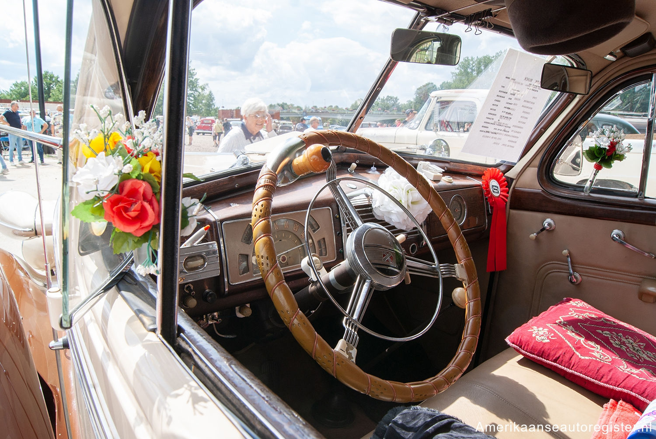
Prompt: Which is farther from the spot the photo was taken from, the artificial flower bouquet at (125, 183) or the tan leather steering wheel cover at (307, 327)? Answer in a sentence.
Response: Of the artificial flower bouquet at (125, 183) and the tan leather steering wheel cover at (307, 327), the one sitting further away is the tan leather steering wheel cover.

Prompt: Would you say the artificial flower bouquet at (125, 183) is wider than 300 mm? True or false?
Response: false

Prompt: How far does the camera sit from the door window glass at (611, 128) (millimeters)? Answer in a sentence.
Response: The z-distance from the camera to the door window glass at (611, 128) is 1315 mm.

